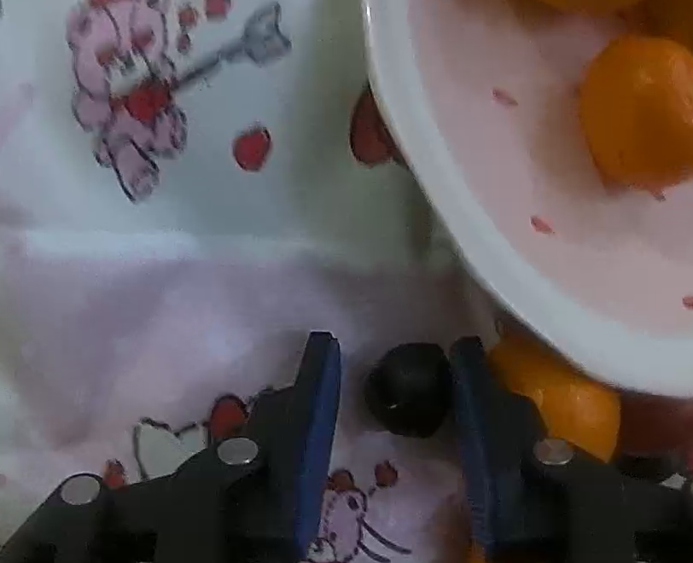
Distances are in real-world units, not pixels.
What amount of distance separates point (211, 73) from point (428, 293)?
7.3cm

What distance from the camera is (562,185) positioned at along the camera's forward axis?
135mm

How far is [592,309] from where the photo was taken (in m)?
0.12

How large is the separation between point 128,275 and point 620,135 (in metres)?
0.12

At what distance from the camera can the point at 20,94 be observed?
0.10m

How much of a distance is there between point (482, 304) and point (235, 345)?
6.2 cm

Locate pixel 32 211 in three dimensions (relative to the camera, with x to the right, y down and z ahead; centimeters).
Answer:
(-7.0, -1.3, 10.1)

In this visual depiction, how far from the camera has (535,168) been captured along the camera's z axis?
132mm

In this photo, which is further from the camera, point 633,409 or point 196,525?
point 633,409

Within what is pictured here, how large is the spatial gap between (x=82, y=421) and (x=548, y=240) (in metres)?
0.12

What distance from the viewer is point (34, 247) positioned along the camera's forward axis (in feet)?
0.33

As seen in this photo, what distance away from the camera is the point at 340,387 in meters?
0.12

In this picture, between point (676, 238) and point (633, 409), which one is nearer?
point (633, 409)

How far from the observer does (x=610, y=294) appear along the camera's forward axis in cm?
13.0

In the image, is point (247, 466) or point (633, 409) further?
point (633, 409)

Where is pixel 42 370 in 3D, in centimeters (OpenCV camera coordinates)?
(-7.1, 2.2, 10.7)

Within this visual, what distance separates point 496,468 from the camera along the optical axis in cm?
7.9
